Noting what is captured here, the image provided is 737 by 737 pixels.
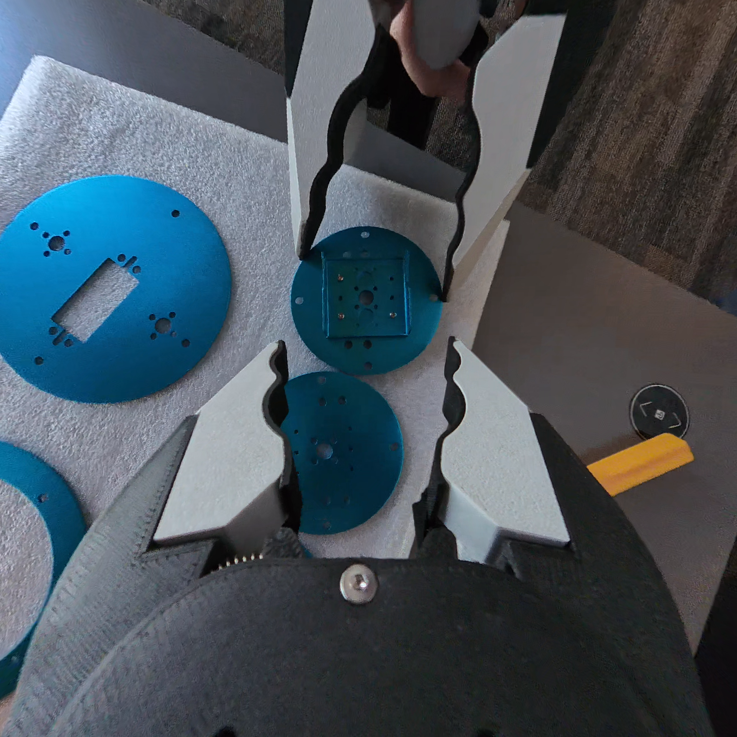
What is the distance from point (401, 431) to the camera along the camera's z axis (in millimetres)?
161

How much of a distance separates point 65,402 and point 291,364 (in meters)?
0.112

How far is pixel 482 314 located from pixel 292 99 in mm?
132

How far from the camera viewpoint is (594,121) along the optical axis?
1.002m

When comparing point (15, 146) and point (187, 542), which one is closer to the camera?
point (187, 542)

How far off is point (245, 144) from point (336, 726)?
227mm

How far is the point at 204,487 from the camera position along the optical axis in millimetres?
70

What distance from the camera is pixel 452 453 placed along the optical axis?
0.078 metres

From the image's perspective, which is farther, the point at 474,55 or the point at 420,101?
the point at 420,101

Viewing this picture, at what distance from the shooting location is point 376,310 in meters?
0.162

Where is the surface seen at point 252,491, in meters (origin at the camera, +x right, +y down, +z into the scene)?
(-0.026, 0.027, 0.069)

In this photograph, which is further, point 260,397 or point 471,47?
point 471,47

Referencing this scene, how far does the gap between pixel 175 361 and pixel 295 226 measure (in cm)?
9.1

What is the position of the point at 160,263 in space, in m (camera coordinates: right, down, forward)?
(-0.109, -0.055, 0.162)

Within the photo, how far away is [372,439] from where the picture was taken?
6.28 inches

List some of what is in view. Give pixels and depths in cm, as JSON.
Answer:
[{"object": "plain small blue disc", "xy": [339, 450], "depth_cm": 15.7}]

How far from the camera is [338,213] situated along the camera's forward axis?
0.173 metres

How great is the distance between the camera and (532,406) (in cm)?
17.1
